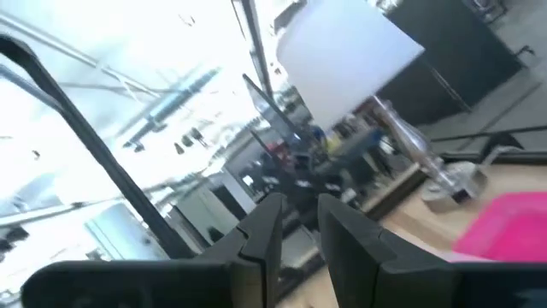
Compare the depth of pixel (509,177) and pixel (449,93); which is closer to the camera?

Pixel (509,177) is in front.

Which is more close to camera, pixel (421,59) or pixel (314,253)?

It looks like pixel (314,253) is nearer.

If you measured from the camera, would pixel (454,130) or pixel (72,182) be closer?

I'd say pixel (454,130).

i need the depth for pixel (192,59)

Depth: 3.86 m.

